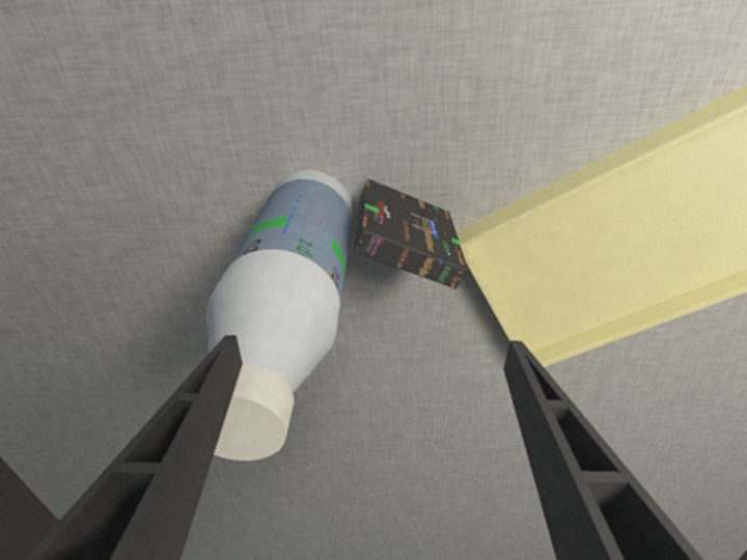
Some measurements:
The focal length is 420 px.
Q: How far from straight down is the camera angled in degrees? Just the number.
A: 33
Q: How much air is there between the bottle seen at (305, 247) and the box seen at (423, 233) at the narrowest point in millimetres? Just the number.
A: 6
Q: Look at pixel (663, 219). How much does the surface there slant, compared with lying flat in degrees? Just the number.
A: 0
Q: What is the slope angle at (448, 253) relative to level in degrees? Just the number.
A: 90
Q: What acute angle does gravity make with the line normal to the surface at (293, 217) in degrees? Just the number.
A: 90
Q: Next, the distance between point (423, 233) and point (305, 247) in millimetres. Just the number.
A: 68
